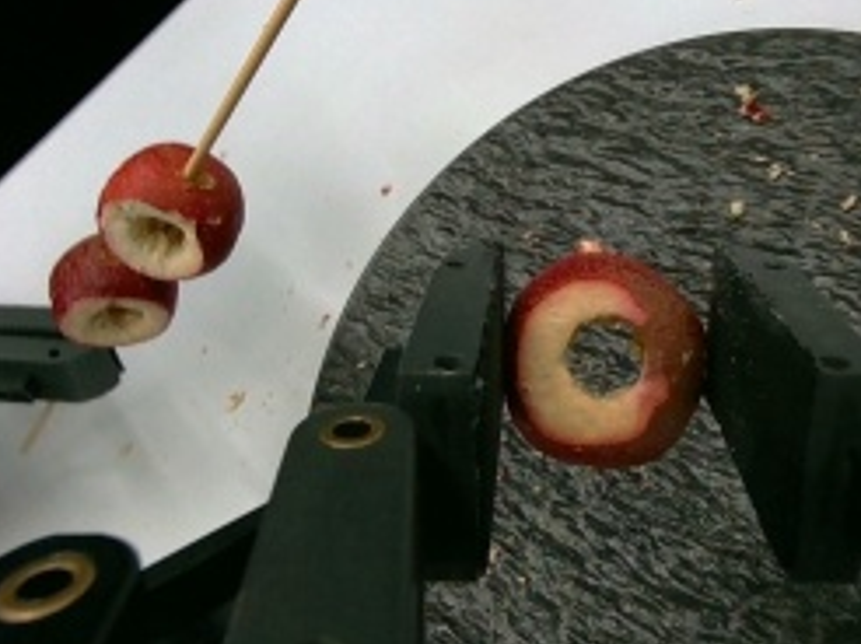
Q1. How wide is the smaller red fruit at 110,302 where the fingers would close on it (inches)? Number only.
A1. 1.2

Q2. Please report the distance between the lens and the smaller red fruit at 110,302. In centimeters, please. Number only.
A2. 18.7

